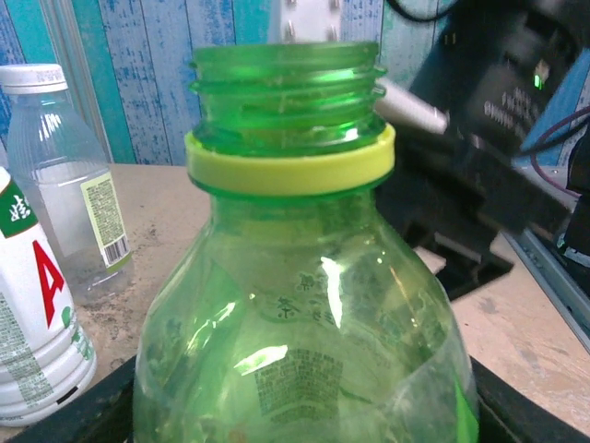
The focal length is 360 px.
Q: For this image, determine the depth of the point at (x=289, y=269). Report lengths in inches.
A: 2.7 inches
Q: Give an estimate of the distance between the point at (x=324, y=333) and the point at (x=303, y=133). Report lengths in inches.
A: 1.4 inches
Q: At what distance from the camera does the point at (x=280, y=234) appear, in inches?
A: 2.7 inches
